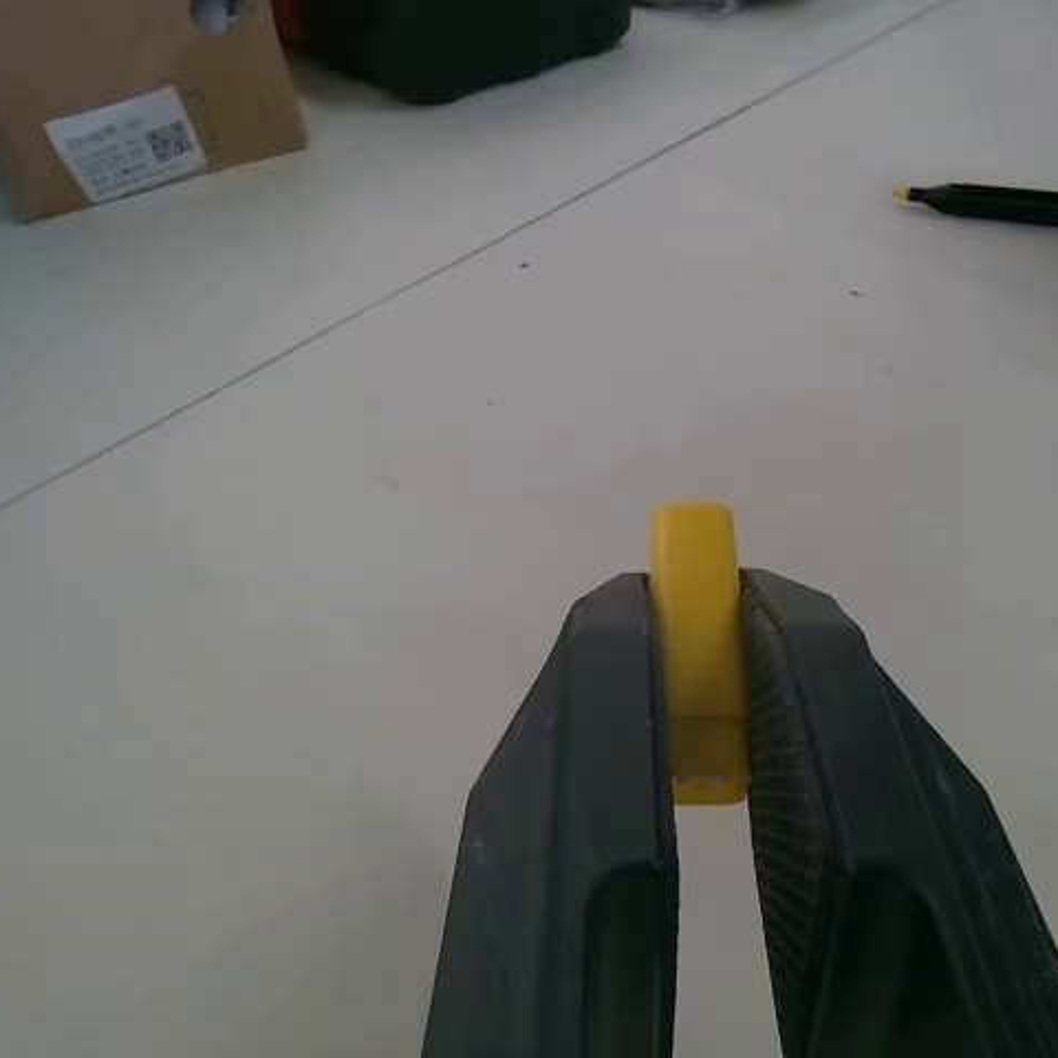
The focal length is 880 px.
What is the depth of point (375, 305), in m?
0.298
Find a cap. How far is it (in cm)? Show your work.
Pixel: (697, 602)
Endpoints: (689, 504), (711, 803)
Size in the image = √((711 − 689)² + (803 − 504)²) = 300 px
Physical size ≈ 3.1 cm
Distance = focal length × physical size / size in the image = 880 × 3.1 / 300 = 9.1 cm
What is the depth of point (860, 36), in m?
0.431
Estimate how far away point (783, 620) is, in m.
0.079
